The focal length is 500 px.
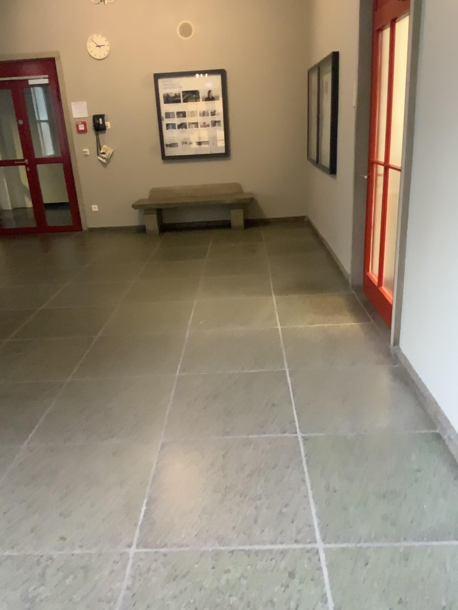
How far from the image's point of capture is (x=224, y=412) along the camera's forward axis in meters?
2.72

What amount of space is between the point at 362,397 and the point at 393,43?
2215mm

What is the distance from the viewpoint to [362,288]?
397cm

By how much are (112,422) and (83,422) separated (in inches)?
6.2

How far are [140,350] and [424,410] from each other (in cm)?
188

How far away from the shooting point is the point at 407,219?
279cm

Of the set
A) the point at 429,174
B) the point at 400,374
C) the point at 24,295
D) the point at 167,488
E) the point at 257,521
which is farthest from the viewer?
the point at 24,295

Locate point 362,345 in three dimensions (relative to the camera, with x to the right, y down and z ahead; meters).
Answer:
(0.90, 0.31, 3.35)

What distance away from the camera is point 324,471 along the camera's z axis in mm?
2207

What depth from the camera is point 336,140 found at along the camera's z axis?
15.2ft

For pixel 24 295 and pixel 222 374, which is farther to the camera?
pixel 24 295

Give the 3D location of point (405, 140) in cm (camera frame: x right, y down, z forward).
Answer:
(95, -85, 270)

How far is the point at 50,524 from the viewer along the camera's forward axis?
2018mm

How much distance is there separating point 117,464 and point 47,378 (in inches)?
42.7

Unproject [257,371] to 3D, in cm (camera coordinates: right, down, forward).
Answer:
(18, 46, 312)

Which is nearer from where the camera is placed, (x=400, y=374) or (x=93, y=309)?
(x=400, y=374)

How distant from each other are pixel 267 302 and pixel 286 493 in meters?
2.28

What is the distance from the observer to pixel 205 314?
4070mm

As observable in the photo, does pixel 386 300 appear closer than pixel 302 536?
No

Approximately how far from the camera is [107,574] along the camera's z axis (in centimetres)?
177

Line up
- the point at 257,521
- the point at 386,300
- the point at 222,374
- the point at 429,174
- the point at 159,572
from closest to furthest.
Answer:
the point at 159,572
the point at 257,521
the point at 429,174
the point at 222,374
the point at 386,300

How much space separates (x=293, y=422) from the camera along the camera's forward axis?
102 inches

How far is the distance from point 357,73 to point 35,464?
3.58 meters
